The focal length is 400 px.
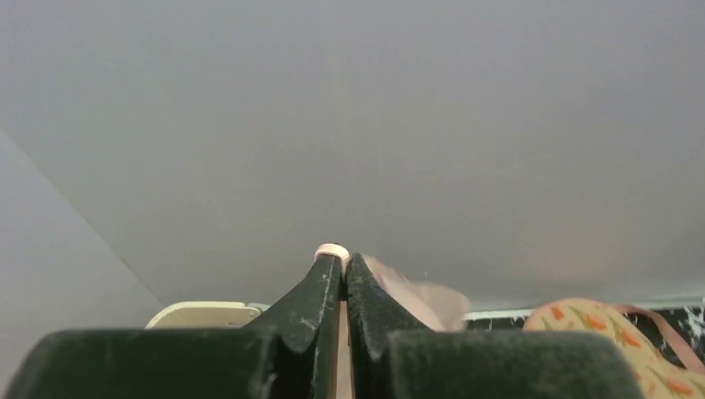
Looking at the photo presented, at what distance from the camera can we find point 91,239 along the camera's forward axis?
0.557m

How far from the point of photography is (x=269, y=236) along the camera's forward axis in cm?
57.3

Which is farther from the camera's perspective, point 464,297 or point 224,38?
point 464,297

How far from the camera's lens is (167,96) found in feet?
1.374

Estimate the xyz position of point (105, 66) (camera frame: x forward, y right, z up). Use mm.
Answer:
(395, -248, 133)

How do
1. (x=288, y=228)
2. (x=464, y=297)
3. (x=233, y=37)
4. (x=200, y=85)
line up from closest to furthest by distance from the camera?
(x=233, y=37) → (x=200, y=85) → (x=288, y=228) → (x=464, y=297)

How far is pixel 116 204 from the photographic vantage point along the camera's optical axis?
1.731ft

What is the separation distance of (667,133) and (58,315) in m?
0.761

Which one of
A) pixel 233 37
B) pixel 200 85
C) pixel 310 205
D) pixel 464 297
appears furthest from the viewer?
pixel 464 297

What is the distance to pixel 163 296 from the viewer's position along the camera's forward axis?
0.690 meters

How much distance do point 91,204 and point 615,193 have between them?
688mm

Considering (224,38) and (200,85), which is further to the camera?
(200,85)

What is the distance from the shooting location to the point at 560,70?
395mm

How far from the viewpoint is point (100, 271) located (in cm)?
56.7

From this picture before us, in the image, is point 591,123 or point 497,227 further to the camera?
point 497,227

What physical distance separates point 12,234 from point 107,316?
0.623 ft

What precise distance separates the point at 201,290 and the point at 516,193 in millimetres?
522

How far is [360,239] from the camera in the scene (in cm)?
57.5

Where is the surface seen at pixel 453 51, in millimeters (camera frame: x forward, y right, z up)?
(385, 97, 142)

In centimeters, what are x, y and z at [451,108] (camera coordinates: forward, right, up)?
(42.7, 10.6, 9.7)

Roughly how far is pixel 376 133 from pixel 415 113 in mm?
48

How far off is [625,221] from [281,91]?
485 mm

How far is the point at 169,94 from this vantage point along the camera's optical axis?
16.44 inches
